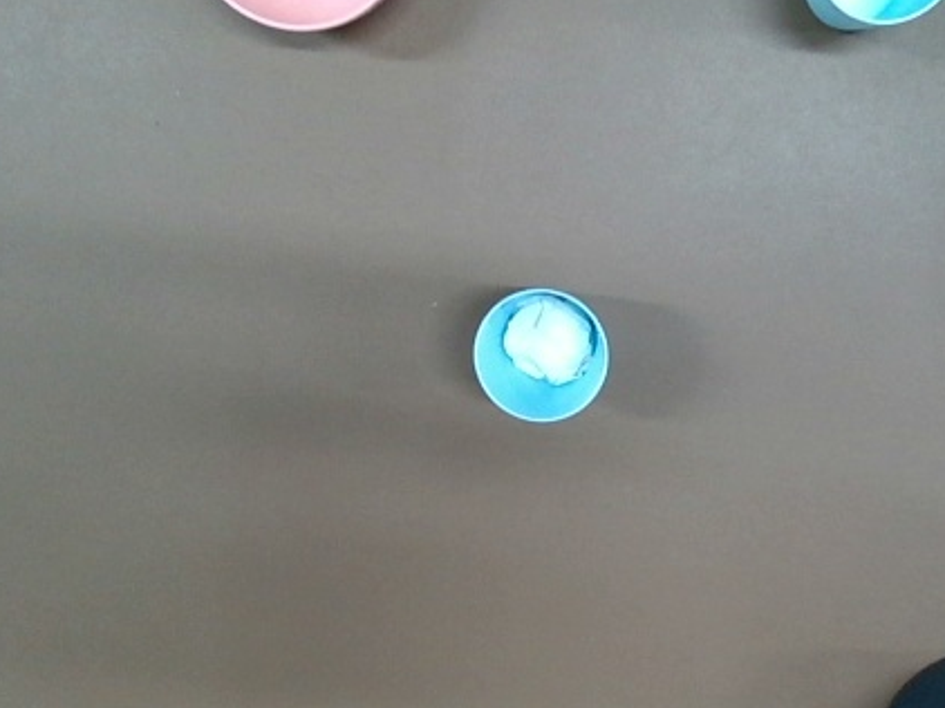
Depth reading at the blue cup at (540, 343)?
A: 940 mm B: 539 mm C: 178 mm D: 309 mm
B
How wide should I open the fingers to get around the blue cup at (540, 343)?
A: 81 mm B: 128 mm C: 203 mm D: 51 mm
A
